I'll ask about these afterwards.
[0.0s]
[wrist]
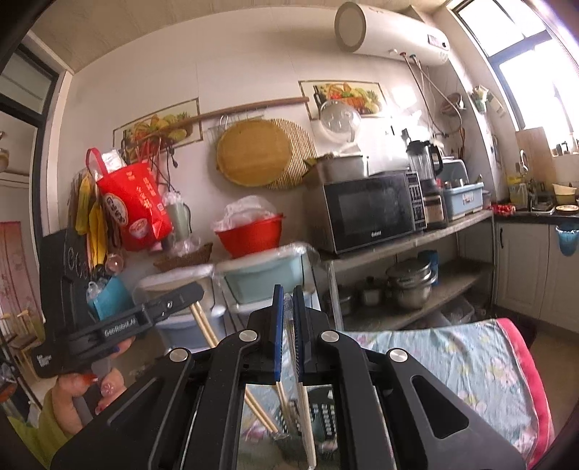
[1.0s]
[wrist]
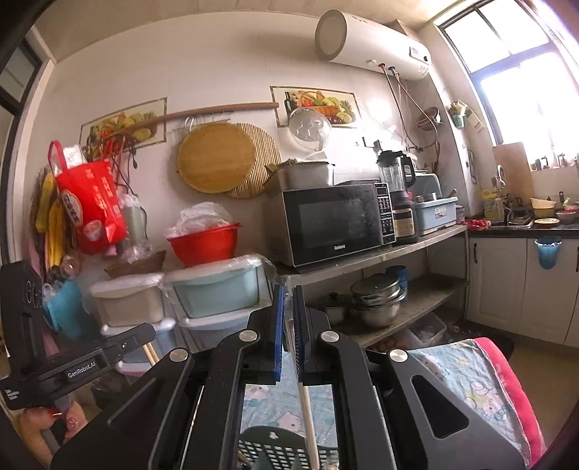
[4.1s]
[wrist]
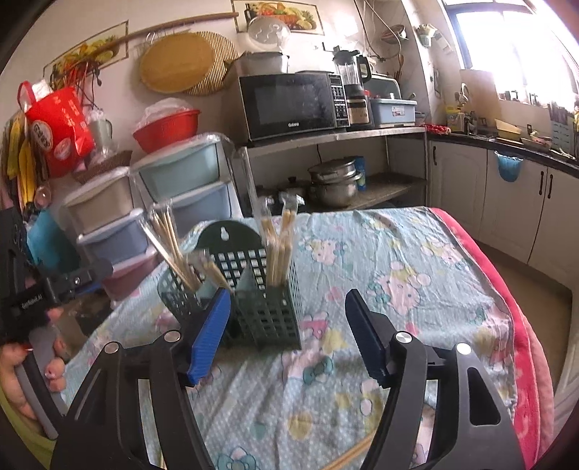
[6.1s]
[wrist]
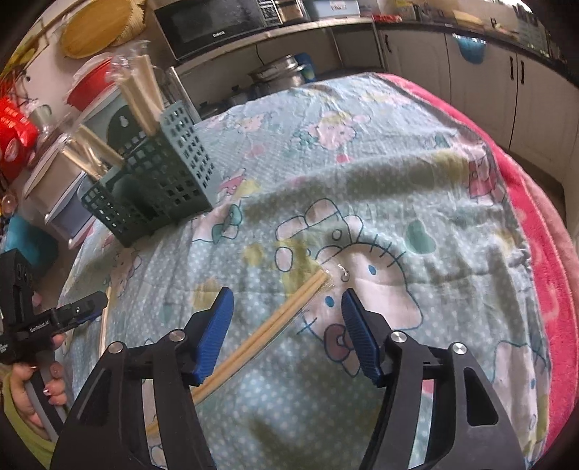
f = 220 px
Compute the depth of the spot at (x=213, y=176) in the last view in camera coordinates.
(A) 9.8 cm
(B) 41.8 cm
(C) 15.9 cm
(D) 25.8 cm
D
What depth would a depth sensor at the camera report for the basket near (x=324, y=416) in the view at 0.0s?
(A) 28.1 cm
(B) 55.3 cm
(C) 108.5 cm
A
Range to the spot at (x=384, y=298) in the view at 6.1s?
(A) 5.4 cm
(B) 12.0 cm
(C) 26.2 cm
B
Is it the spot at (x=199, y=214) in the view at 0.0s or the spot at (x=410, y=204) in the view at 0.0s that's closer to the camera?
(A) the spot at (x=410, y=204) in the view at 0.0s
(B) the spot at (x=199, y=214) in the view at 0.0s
A
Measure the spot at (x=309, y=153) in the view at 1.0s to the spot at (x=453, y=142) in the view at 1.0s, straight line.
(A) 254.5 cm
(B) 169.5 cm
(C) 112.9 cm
C
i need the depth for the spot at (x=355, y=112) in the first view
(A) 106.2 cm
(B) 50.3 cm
A
